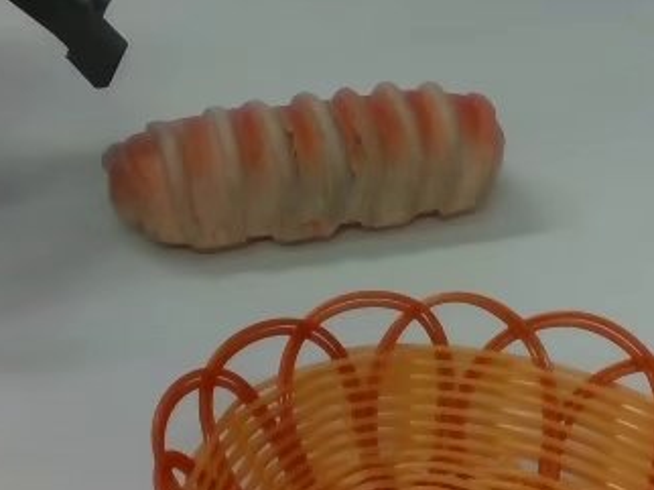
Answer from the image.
camera depth of pixel (287,289) (cm) = 41
viewer distance to pixel (175,432) (cm) = 35
camera depth of pixel (47,186) (cm) = 48
pixel (151,210) distance to camera (cm) = 42
